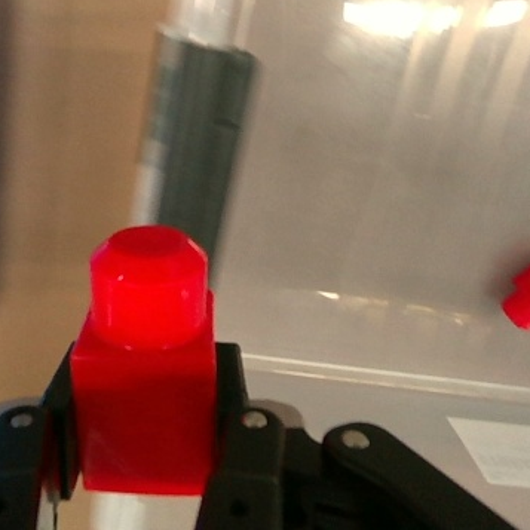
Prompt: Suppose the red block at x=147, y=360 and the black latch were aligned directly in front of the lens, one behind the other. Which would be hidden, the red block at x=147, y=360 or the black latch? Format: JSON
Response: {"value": "the black latch"}

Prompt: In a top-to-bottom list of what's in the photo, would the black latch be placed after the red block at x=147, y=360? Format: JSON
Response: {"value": "no"}

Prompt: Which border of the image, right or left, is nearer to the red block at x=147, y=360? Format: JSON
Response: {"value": "left"}

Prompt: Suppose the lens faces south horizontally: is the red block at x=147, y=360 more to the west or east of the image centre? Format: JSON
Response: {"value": "east"}

